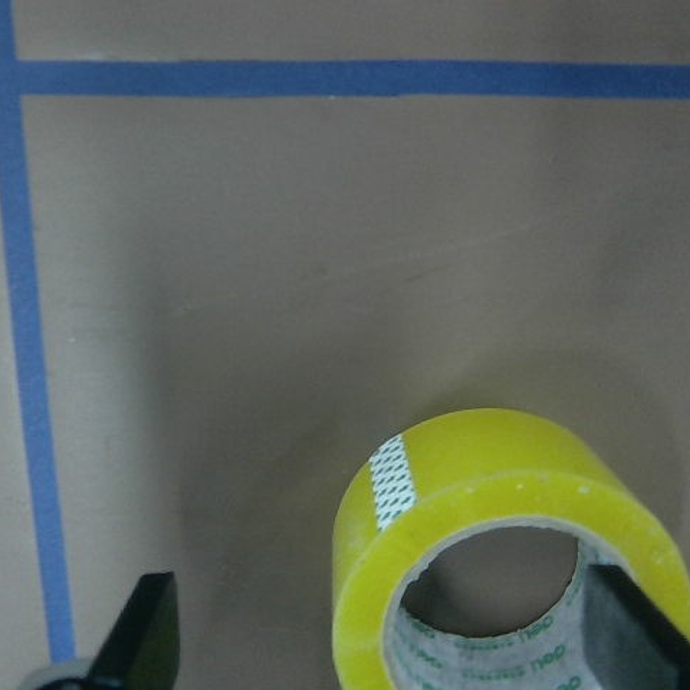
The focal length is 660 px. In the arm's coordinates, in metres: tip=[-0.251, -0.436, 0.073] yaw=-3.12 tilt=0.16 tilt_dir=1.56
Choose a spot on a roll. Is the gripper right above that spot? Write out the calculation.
Roll: pixel (467, 473)
Going straight down, the gripper lands at: (360, 465)
Offset right in the image ≈ 0.029 m
Offset up in the image ≈ 0.011 m
Image right, in the arm's axes = (cos(yaw), sin(yaw)) = (cos(-3.12), sin(-3.12)) = (-1.000, -0.022)
Image up, in the arm's axes = (-sin(yaw), cos(yaw)) = (0.022, -1.000)
Move = offset right * image right + offset up * image up = 0.029 * (-1.000, -0.022) + 0.011 * (0.022, -1.000) = (-0.029, -0.012) m
Target = tip + move = (-0.251, -0.436) + (-0.029, -0.012) = (-0.280, -0.448) m
Length of the move = sqrt((-0.029)^2 + (-0.012)^2) = 0.031 m
Lined up (within 0.02 m)? 0.031 >= 0.02, so no
